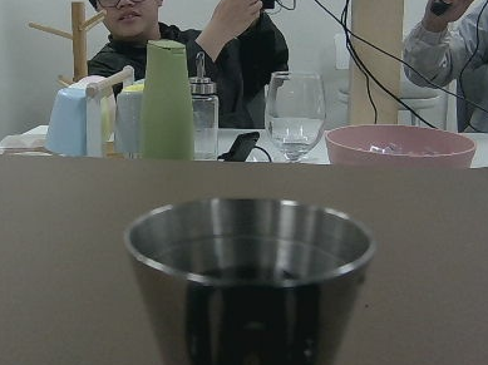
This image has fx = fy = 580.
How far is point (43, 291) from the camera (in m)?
0.365
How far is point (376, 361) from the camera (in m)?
0.290
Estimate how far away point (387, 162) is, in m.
0.719
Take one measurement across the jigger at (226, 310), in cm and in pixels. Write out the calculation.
True span ~ 7.0 cm
Edge pixels: (147, 310), (350, 310)
Apparent span = 350 - 147 = 203 px
